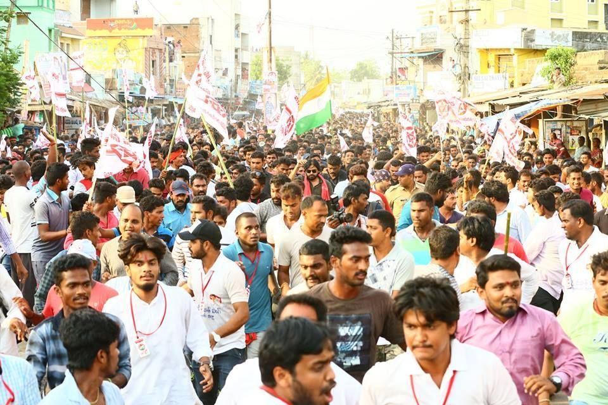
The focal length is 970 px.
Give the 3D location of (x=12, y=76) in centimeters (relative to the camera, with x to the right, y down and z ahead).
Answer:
(-820, -354, 2727)

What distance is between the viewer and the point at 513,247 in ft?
23.2

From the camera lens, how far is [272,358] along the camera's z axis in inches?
131

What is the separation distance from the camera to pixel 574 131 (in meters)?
26.2

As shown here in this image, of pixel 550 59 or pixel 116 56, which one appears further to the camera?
pixel 116 56

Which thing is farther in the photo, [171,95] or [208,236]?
[171,95]

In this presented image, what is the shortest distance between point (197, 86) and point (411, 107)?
5616cm

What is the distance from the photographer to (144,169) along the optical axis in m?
13.1

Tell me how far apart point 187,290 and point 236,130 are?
85.1 ft

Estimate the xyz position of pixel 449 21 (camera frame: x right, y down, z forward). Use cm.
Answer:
(1174, -1459, 7781)

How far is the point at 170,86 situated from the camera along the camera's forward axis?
79.3 metres

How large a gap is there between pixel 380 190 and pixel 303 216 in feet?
16.0

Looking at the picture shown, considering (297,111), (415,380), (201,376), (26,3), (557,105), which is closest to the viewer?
(415,380)

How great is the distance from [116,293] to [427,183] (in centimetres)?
467

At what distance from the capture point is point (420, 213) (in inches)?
314

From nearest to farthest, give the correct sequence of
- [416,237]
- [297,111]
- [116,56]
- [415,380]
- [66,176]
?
[415,380] < [416,237] < [66,176] < [297,111] < [116,56]

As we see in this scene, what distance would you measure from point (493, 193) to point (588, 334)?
363 cm

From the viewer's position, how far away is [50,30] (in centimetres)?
5472

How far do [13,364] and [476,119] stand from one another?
69.0 ft

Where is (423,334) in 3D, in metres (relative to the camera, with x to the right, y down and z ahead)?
(0.49, 0.54, 3.98)

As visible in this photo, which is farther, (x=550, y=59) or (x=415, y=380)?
(x=550, y=59)

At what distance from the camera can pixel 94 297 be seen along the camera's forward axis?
18.9 feet

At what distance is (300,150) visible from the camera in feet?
69.8
